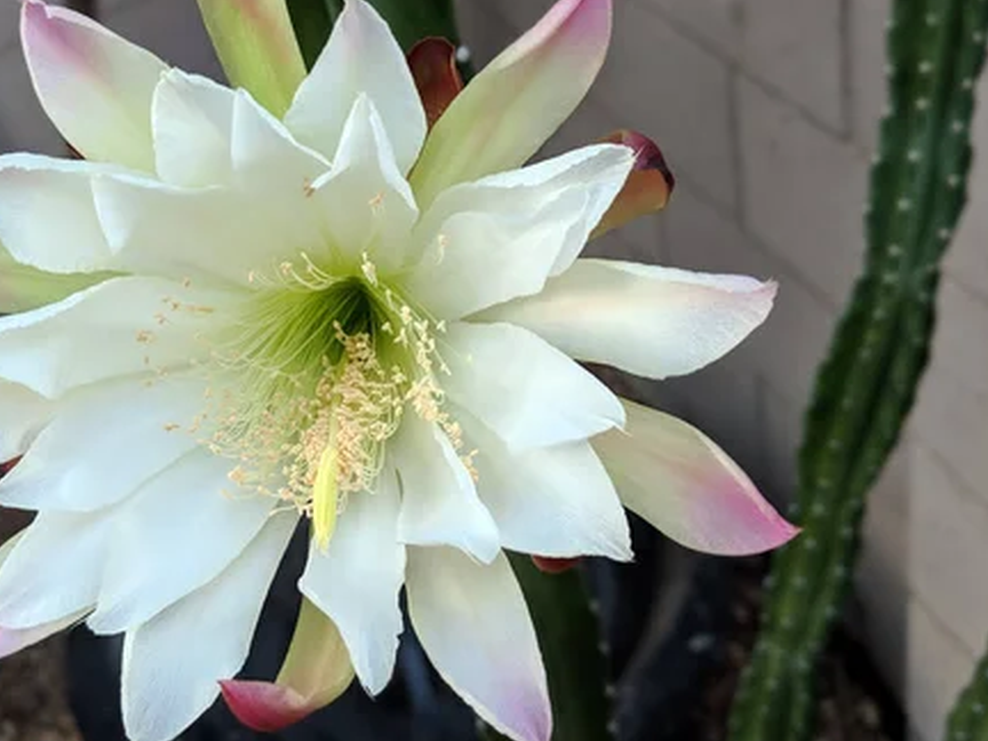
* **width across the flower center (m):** 0.046
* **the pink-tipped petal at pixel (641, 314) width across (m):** 0.019
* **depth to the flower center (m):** 0.377
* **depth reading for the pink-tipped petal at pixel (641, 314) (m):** 0.325
